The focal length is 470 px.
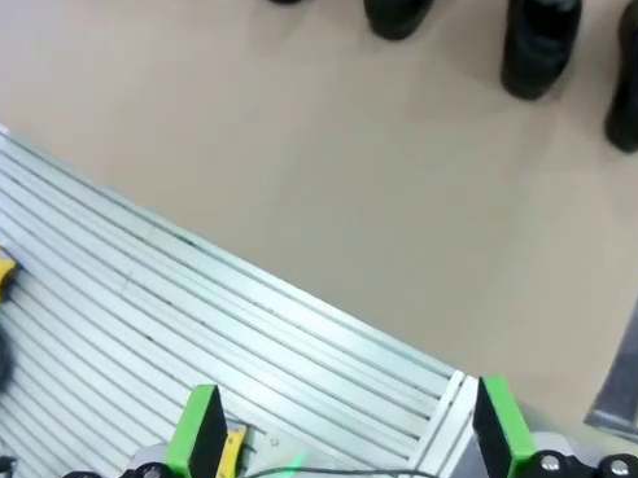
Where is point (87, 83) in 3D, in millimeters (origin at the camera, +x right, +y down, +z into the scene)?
(-326, -219, 582)

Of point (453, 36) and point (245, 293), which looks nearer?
point (453, 36)

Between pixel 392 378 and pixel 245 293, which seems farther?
pixel 245 293

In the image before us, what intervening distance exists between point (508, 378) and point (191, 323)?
42.7 centimetres

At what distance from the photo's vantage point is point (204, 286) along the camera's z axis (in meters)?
0.648

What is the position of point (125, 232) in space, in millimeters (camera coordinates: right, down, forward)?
(-299, -11, 683)

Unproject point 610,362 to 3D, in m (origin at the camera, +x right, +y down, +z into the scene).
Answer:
(0.313, 0.132, 0.426)

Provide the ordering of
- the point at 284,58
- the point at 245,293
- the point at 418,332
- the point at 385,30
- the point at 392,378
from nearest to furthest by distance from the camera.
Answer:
the point at 418,332 < the point at 385,30 < the point at 284,58 < the point at 392,378 < the point at 245,293

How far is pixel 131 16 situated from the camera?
591mm

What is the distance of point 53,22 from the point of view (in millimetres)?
620

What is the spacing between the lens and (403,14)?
0.468 m

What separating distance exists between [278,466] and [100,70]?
0.595 metres

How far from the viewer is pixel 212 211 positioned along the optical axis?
520 mm

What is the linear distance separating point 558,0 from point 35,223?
0.841m

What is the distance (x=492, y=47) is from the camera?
50.4cm

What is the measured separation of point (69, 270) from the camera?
689mm

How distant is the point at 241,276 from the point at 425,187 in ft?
0.948

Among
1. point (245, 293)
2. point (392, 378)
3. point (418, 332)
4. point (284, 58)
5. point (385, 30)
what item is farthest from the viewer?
point (245, 293)

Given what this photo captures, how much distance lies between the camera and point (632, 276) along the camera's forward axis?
437 mm

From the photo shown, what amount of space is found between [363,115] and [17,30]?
62.5cm

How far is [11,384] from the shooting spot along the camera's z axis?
2.216 ft

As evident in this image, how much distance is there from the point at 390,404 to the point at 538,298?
24.5 centimetres

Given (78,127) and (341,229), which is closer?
(341,229)
